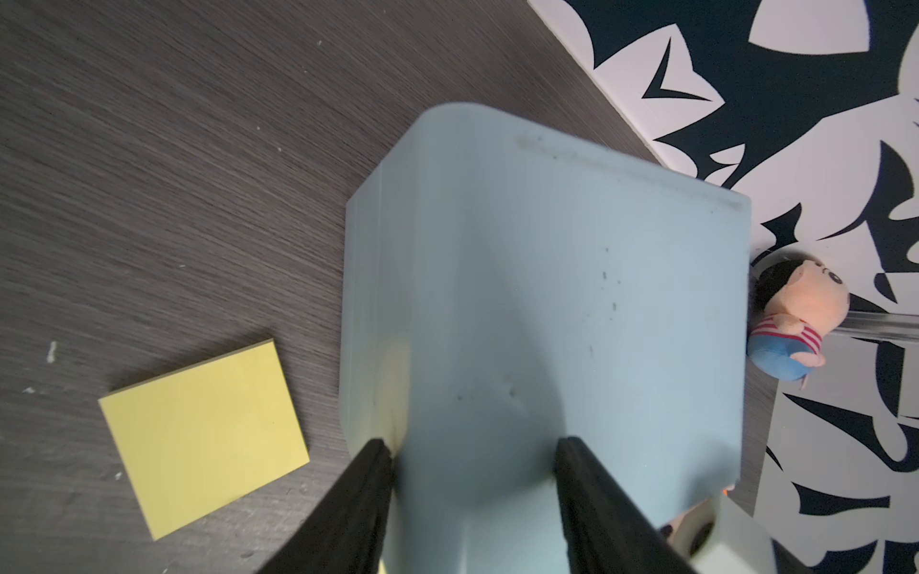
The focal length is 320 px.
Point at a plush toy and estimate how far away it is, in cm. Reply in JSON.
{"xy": [802, 295], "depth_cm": 46.2}
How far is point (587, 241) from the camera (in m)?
0.096
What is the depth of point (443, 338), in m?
0.074
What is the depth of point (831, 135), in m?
0.328
